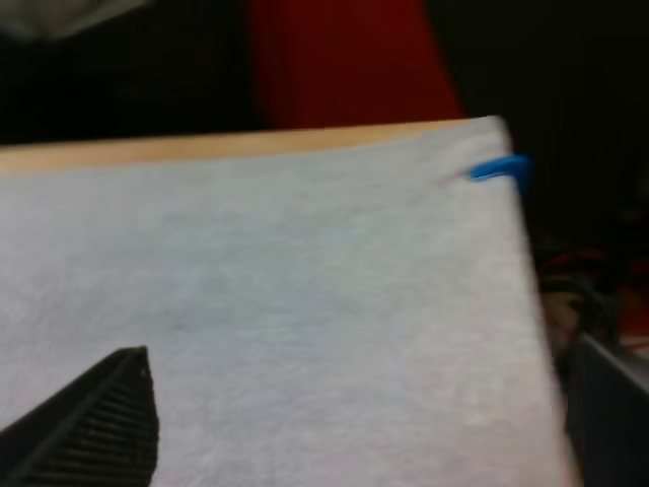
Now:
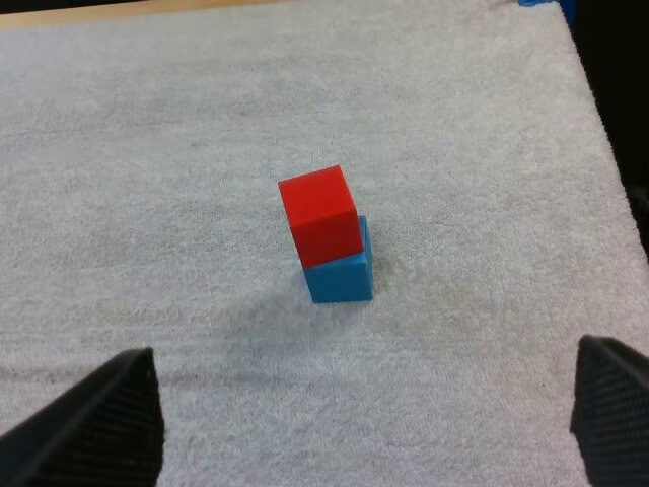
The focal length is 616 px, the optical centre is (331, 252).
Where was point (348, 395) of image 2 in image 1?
out of view
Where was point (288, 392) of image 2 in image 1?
out of view
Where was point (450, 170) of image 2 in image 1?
[397, 418]
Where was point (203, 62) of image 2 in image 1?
[136, 247]
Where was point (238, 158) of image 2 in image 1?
[176, 393]
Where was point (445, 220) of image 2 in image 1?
out of view
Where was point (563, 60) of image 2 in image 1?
[507, 263]
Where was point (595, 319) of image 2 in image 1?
out of view
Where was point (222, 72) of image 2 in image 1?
[157, 263]
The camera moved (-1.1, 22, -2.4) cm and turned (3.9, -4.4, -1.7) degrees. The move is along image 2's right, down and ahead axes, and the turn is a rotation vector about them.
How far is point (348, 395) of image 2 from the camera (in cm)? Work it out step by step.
In image 1: out of view, so can't triangulate
Estimated depth ≈ 36.0 cm
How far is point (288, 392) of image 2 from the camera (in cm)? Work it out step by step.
In image 1: out of view, so can't triangulate
Estimated depth ≈ 36.6 cm
